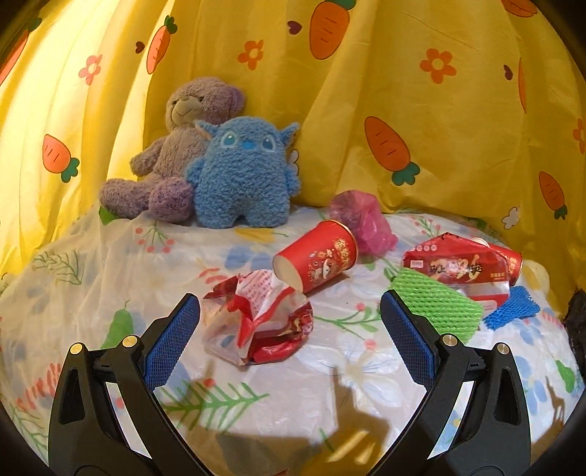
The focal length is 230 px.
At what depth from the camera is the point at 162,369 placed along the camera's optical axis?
0.07m

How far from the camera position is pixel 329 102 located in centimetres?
31.7

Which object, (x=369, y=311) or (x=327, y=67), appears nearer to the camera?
(x=369, y=311)

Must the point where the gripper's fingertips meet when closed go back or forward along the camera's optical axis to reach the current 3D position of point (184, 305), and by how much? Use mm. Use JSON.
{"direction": "back", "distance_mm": 36}

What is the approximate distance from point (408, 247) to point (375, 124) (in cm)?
25.2

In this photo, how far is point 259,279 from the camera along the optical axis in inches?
6.27

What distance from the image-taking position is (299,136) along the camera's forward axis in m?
0.39

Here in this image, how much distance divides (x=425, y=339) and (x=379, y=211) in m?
0.27

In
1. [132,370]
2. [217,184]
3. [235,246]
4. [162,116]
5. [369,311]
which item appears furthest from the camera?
[162,116]

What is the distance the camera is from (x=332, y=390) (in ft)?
0.49

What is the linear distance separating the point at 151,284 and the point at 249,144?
26.1cm

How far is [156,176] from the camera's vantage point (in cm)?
42.9

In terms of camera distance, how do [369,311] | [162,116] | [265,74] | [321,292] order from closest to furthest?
[369,311], [321,292], [265,74], [162,116]

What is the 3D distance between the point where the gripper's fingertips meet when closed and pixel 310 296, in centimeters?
12.9

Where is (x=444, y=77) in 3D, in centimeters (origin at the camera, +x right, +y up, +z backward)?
(30.9, 31.2, -28.0)

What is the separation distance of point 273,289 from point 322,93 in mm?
325

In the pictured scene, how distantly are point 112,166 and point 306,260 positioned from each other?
1.695ft

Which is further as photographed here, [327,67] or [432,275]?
[327,67]

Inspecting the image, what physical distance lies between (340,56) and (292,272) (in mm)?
339

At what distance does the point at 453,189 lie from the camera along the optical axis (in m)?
0.37

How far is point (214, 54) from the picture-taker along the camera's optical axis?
15.63 inches

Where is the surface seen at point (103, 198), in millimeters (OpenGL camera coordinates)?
(-354, 65, -310)

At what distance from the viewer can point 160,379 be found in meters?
0.06

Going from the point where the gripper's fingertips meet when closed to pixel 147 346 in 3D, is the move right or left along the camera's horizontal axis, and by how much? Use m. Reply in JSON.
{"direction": "left", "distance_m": 0.054}

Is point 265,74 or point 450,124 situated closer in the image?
point 450,124

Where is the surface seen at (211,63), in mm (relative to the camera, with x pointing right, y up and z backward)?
(-196, 424, -412)

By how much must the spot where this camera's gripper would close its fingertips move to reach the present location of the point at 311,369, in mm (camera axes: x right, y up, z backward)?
(19, -84, -36)
